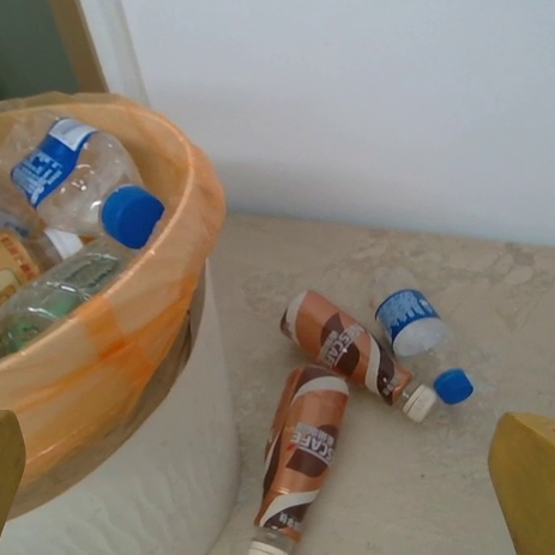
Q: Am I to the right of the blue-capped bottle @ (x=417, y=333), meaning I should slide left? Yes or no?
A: No.
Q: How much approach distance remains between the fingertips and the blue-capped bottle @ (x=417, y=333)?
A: Approx. 12.2 inches.
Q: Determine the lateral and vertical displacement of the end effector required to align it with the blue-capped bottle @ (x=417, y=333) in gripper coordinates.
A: Right by 6.1 inches and down by 7.5 inches.
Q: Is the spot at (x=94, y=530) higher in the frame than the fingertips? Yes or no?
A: No.
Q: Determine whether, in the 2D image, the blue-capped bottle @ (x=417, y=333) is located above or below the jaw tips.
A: Above.
